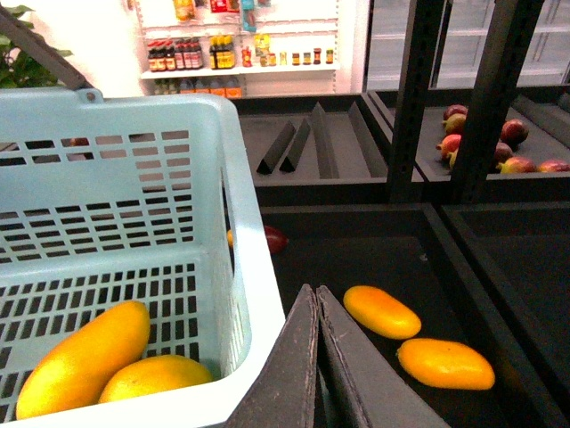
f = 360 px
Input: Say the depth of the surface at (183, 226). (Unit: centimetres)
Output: 41.5
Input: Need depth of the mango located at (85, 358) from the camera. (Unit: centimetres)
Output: 29.2
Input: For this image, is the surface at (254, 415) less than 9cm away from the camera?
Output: Yep.
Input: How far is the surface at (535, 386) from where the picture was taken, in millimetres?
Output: 436
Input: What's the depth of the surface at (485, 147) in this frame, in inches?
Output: 28.2
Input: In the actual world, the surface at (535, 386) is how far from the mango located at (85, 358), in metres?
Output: 0.506
